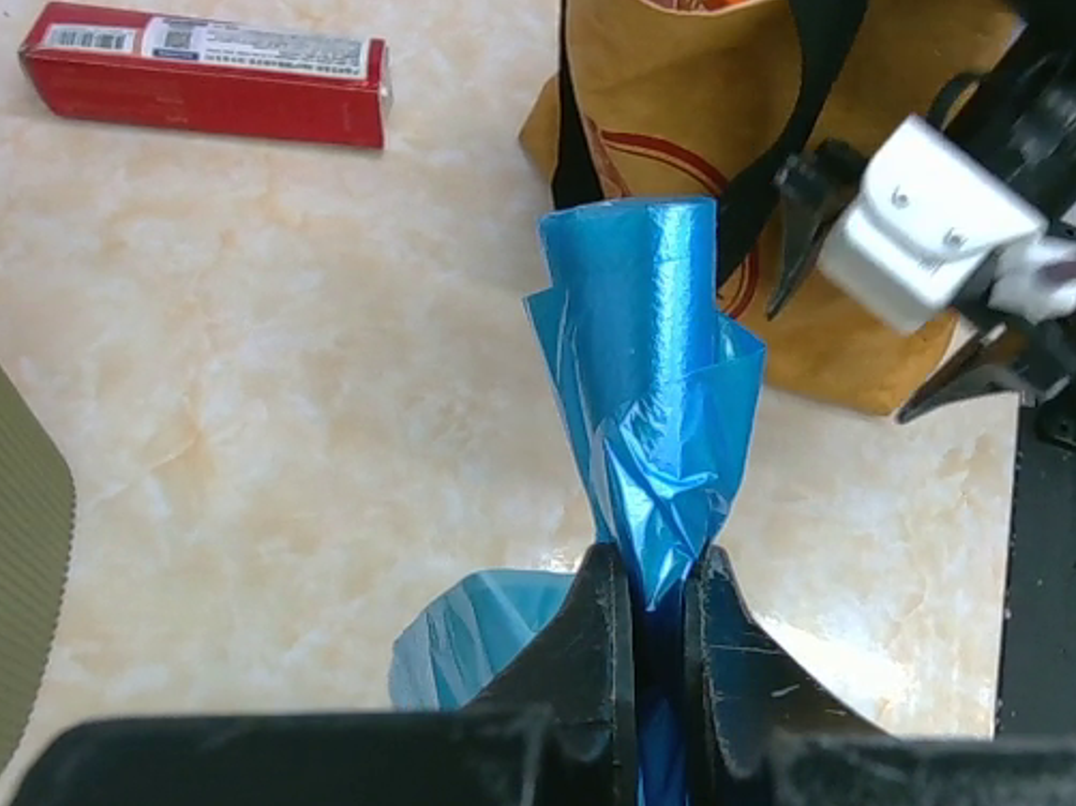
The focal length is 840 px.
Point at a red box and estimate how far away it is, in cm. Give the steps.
Position in the image: (101, 63)
Endpoints: (198, 130), (211, 20)
Span in the image = sqrt((211 - 198)^2 + (130 - 20)^2) = 111 px
Actual span ≈ 6.2 cm
Distance from the camera = focal length * actual span / span in the image = 840 * 6.2 / 111 = 46.9 cm
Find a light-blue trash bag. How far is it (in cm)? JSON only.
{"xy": [654, 374], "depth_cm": 12.0}
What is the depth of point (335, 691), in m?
0.387
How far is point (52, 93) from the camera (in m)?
0.467
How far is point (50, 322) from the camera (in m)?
0.430
